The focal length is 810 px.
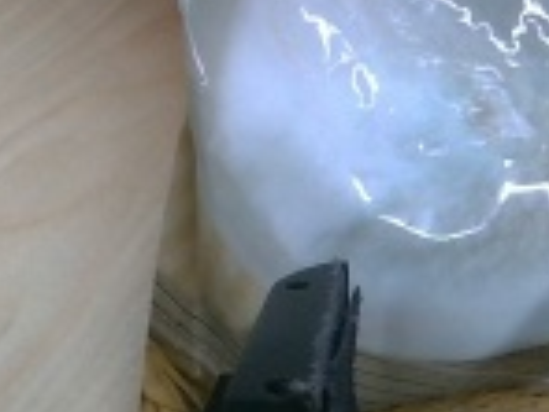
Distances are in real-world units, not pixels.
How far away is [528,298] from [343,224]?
0.98 inches

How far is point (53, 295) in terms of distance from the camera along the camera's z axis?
15.0 cm

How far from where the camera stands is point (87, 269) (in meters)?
0.152

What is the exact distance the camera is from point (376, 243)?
0.314 ft

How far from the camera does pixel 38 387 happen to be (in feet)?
0.458

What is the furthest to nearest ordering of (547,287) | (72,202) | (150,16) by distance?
(150,16), (72,202), (547,287)

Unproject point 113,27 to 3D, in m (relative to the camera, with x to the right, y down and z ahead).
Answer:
(-0.034, -0.039, 0.188)

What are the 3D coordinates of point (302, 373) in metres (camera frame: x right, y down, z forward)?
(0.003, 0.015, 0.072)

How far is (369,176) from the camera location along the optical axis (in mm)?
97

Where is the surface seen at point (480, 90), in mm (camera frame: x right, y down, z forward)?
(27, -15, 103)

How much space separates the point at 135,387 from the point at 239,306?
0.145 feet

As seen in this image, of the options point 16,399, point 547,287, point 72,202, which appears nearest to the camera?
point 547,287

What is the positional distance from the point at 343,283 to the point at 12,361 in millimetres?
75

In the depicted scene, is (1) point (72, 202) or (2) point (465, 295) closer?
(2) point (465, 295)

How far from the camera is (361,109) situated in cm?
10.0

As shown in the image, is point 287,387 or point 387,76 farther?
point 387,76

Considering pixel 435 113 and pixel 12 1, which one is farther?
pixel 12 1

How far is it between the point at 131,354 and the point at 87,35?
78mm

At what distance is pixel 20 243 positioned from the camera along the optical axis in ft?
0.514

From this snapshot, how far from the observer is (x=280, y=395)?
7.0 centimetres

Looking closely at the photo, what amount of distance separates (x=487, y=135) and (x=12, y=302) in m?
0.092

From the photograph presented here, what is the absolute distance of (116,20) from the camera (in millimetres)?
189
